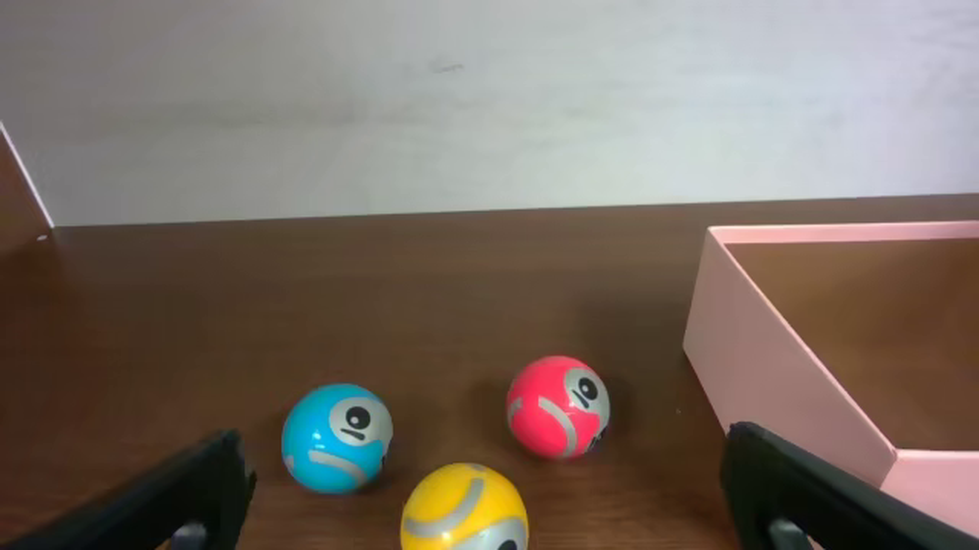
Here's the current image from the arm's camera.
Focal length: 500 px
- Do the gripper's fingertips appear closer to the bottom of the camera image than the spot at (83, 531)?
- No.
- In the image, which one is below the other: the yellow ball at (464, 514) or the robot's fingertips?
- The yellow ball at (464, 514) appears below the robot's fingertips in the image.
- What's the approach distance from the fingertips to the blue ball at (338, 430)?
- 12 centimetres.
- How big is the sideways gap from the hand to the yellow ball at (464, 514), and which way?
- Left 1 centimetre.
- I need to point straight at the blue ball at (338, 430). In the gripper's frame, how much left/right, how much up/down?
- Move 8 centimetres left and 11 centimetres down.
